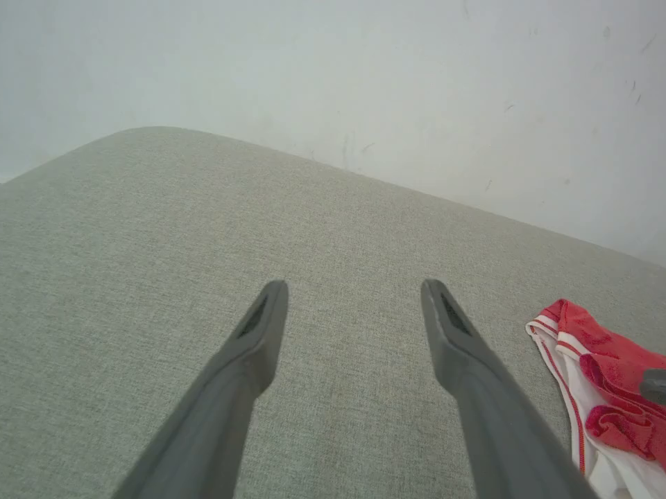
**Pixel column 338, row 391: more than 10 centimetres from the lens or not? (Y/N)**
Y

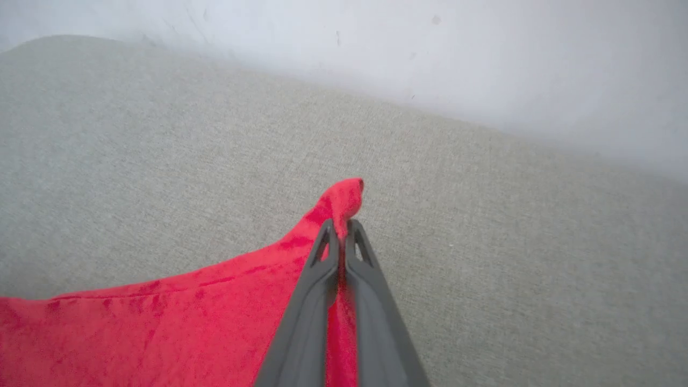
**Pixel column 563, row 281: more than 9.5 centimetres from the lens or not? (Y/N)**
Y

